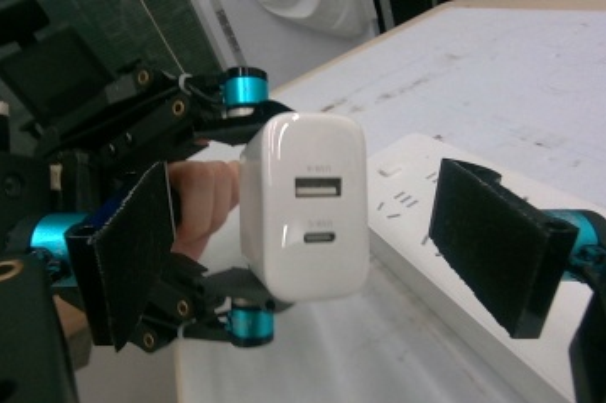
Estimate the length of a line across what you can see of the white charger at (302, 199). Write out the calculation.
Physical span ≈ 4.5 cm
Opposite edges: (300, 113), (306, 298)
Span in the image = √((306 − 300)² + (298 − 113)²) = 185 px
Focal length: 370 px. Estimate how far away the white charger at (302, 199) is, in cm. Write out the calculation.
Distance from the camera = focal length × physical span / span in the image = 370 × 4.5 / 185 = 9.0 cm
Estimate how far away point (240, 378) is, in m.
0.212
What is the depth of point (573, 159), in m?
0.242
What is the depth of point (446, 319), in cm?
18.5
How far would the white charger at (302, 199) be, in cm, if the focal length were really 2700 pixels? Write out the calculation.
Distance from the camera = focal length × physical span / span in the image = 2700 × 4.5 / 185 = 65.7 cm
